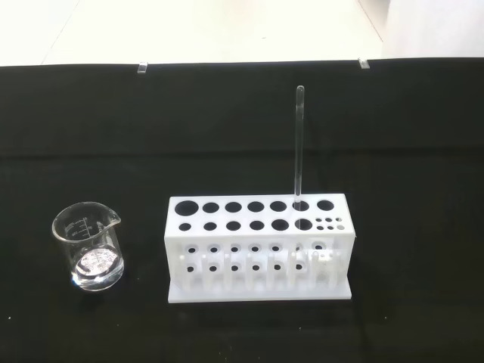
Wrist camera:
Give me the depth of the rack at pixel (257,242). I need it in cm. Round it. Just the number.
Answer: 56
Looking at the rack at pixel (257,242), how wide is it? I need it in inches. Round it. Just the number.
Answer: 5
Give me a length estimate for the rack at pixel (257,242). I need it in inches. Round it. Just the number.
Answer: 9
